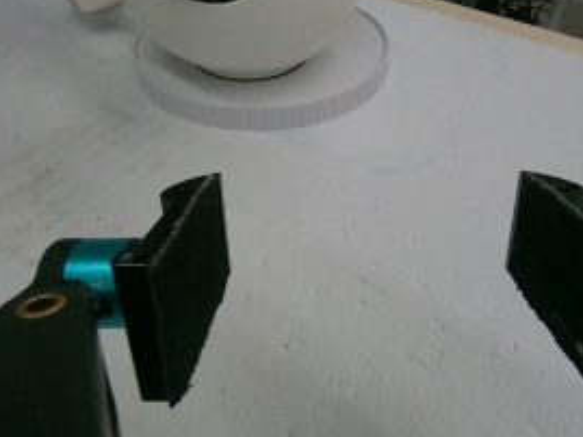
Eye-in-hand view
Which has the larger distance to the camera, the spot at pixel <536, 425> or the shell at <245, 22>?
I think the shell at <245, 22>.
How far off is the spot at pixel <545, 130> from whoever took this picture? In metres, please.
Close to 0.263 m.
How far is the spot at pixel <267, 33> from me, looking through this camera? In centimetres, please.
Approximately 23.9 cm.
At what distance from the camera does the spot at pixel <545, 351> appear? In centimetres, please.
About 16.9 cm from the camera.
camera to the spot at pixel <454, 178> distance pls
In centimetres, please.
I'd estimate 23.8 cm.
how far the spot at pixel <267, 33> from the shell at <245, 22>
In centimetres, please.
Close to 1.2 cm.
